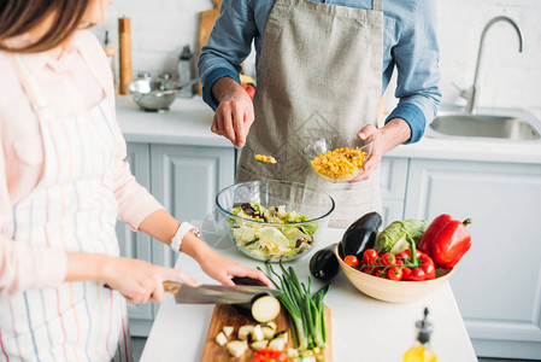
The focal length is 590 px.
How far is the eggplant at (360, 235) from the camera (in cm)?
128.5
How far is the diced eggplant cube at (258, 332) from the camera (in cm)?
105.8
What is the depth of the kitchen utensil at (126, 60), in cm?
281.2
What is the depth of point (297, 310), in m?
1.118
